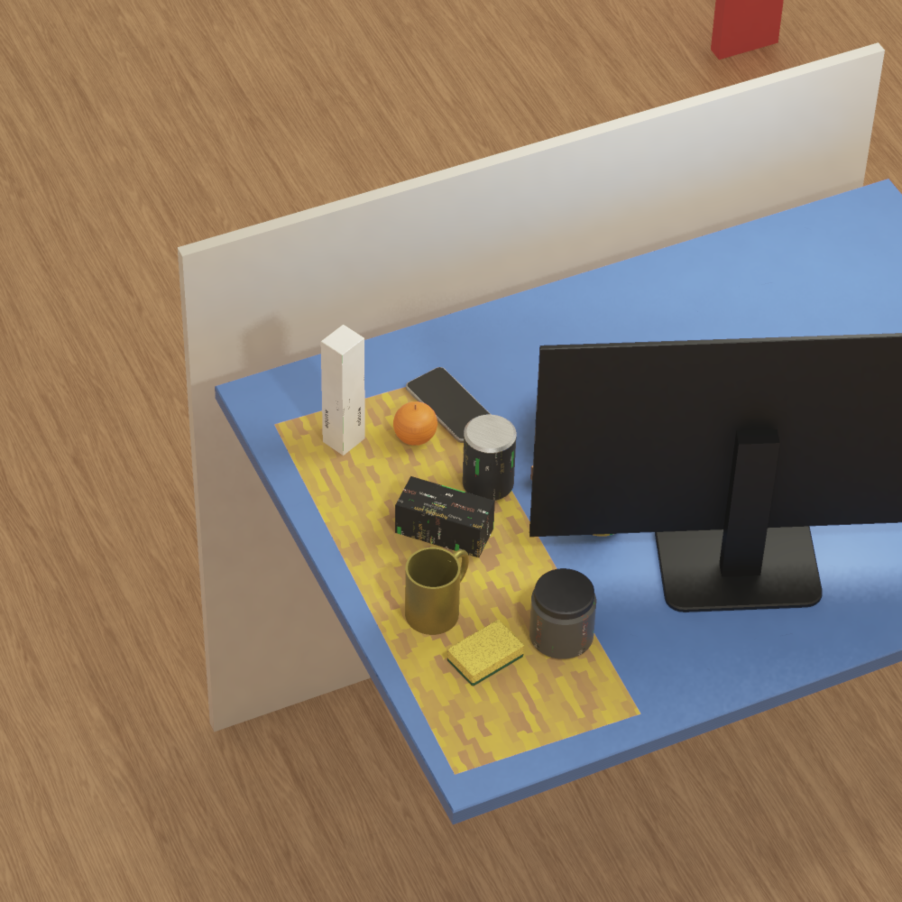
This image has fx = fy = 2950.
camera depth of the point at 571,367: 3.8 meters
camera depth of the phone at 446,400: 4.3 meters
camera depth of the box at 445,516: 4.1 meters
camera depth of the monitor at 721,455: 4.0 meters
camera depth of the point at 494,457: 4.1 meters
camera depth of the point at 477,538: 4.1 meters
